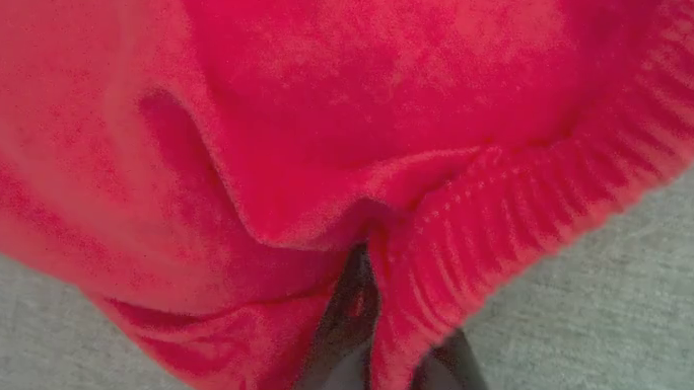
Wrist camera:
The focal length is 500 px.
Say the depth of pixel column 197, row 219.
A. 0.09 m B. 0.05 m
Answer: A
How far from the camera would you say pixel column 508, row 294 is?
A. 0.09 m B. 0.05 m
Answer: A
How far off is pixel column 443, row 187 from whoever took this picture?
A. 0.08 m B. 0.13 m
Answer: A
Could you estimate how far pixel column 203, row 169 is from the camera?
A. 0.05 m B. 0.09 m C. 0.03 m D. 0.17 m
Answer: B
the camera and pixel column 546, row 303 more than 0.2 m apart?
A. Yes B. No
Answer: B
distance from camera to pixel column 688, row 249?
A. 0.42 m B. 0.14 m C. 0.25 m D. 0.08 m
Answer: D
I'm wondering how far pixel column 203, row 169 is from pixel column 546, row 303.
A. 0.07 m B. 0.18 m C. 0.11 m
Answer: A
